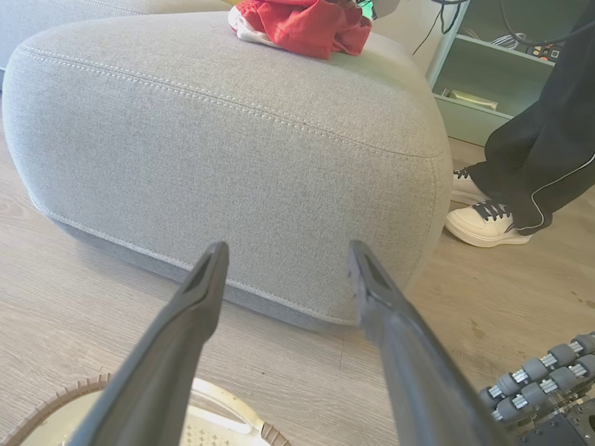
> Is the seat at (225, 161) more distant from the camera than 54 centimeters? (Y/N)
N
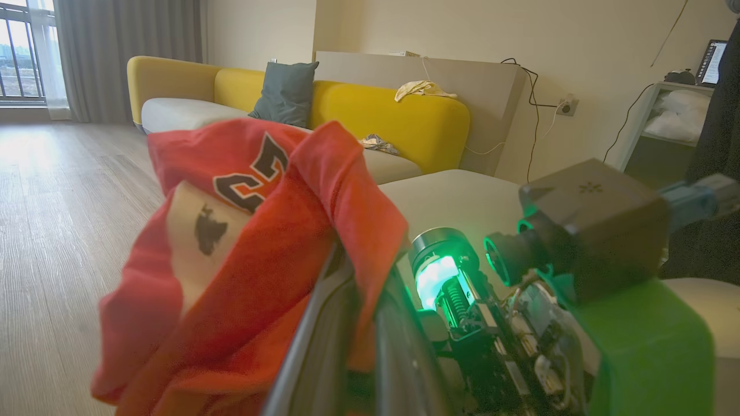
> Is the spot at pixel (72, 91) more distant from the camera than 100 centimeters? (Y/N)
Y
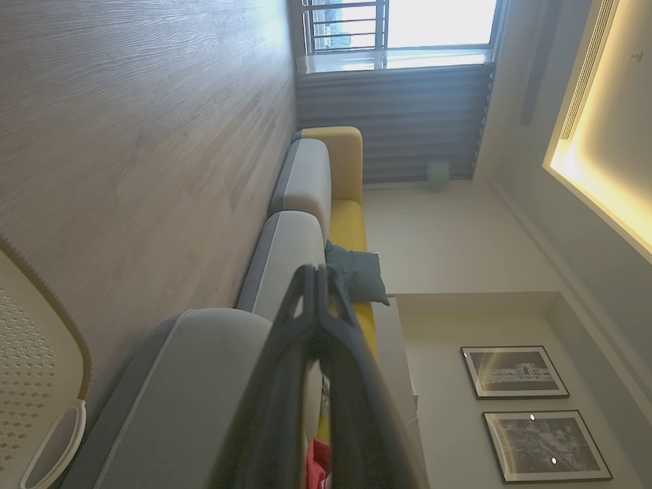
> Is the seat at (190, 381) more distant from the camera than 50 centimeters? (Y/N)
Y
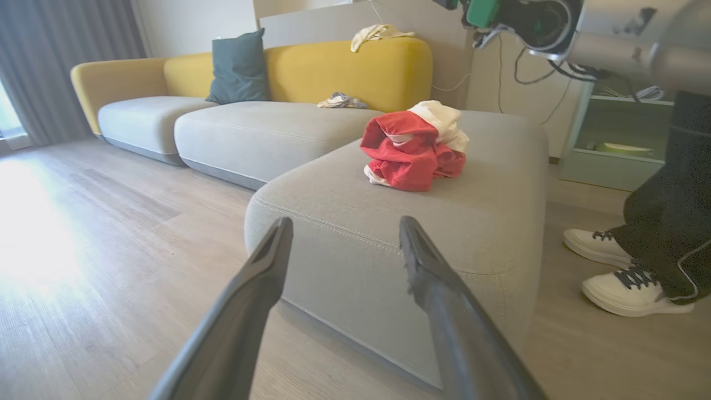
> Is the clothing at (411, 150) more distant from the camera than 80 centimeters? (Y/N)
N
